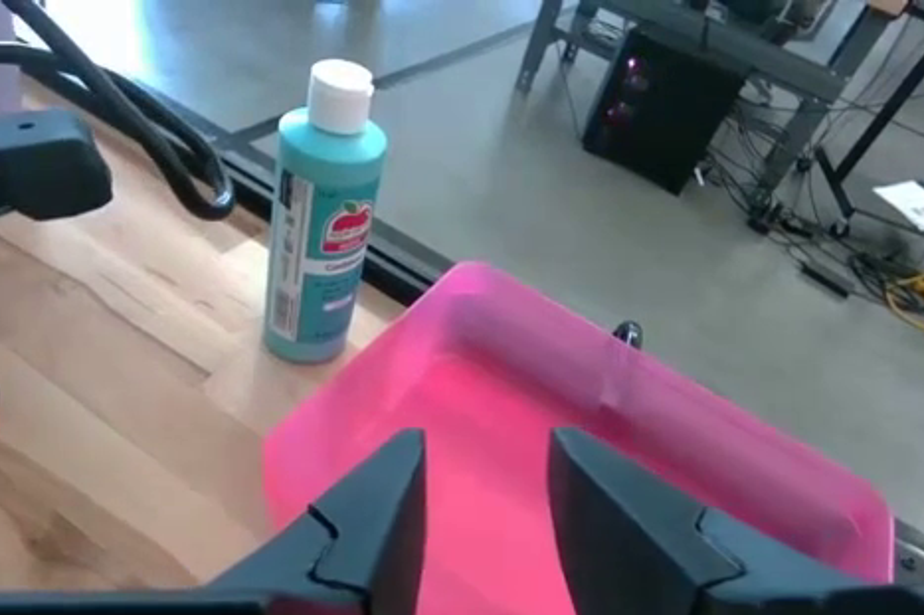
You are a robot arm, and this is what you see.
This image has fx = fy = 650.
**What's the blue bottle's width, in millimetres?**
The blue bottle has a width of 46 millimetres.

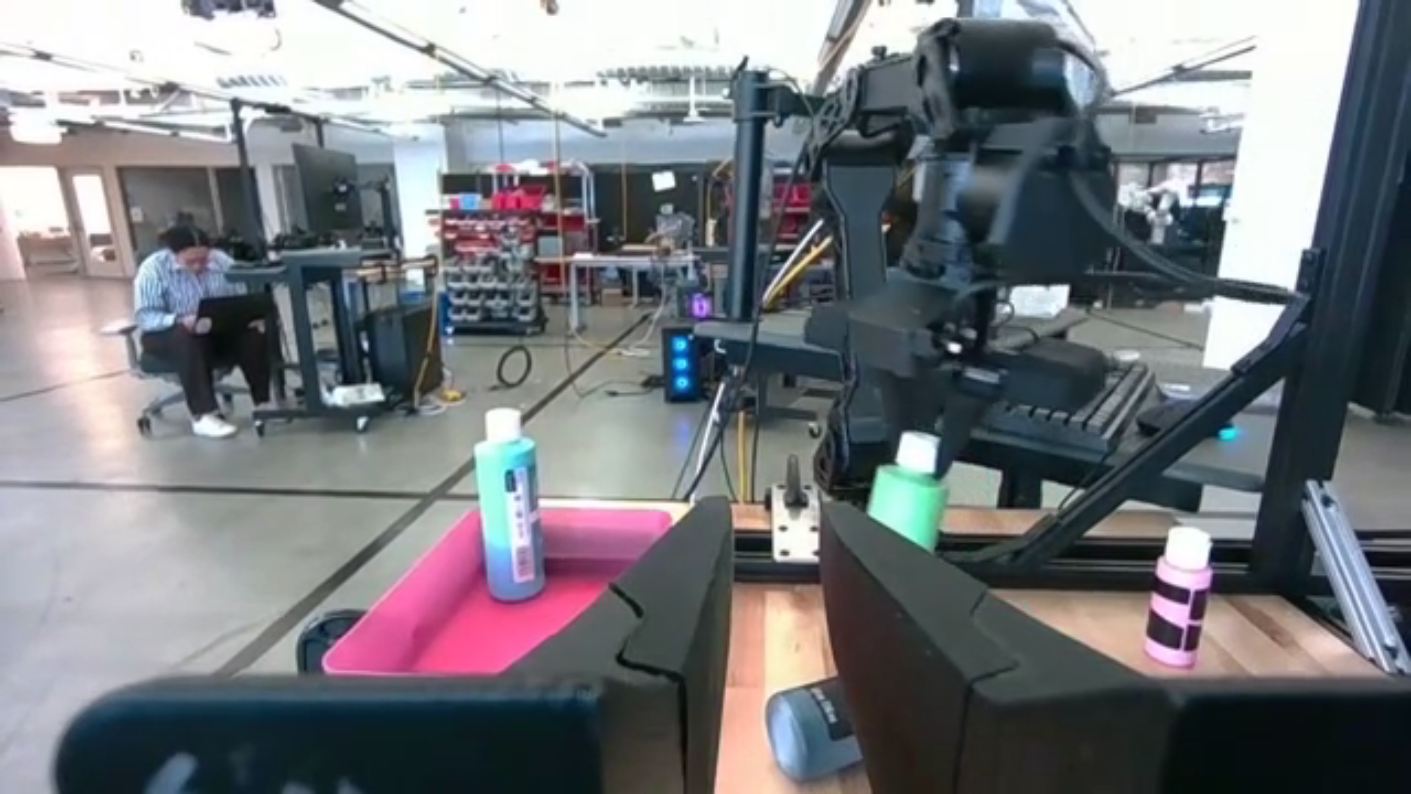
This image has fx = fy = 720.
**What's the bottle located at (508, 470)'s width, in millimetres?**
The bottle located at (508, 470) has a width of 47 millimetres.

